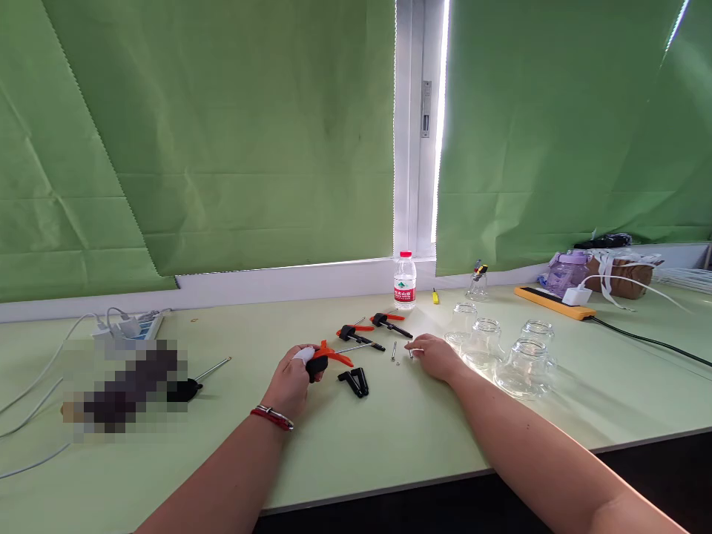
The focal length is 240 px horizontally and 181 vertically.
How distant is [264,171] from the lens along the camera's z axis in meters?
0.658

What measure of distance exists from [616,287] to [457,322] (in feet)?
2.104

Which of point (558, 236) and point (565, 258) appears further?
point (558, 236)

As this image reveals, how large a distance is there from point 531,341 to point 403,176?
0.698m

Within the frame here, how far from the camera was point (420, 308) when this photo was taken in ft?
2.307

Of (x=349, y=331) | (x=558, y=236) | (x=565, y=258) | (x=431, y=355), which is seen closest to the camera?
(x=431, y=355)

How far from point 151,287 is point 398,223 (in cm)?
83.1

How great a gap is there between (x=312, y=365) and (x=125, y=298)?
2.583ft

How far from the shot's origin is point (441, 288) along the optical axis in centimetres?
81.8

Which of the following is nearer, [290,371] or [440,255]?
[290,371]

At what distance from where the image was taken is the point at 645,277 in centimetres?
68.1

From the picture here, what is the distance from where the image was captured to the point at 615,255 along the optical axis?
70.6 centimetres

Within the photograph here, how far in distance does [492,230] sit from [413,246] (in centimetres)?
27.9

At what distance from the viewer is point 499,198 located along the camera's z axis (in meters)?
0.761

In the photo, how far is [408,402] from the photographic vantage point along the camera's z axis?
0.357 metres

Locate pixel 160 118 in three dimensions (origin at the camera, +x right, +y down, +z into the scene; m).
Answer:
(-0.445, -0.452, 0.581)

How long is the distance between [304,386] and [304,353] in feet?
0.184

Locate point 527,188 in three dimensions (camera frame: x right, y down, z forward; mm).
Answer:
(584, -356, 758)

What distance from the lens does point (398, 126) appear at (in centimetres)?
69.6

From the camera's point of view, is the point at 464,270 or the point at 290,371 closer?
the point at 290,371

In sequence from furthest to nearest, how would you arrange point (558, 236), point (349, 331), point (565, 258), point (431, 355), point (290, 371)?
1. point (558, 236)
2. point (565, 258)
3. point (349, 331)
4. point (431, 355)
5. point (290, 371)

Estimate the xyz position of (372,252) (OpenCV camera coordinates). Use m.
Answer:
(0.060, -0.064, 0.791)

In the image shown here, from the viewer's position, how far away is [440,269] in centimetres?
80.8
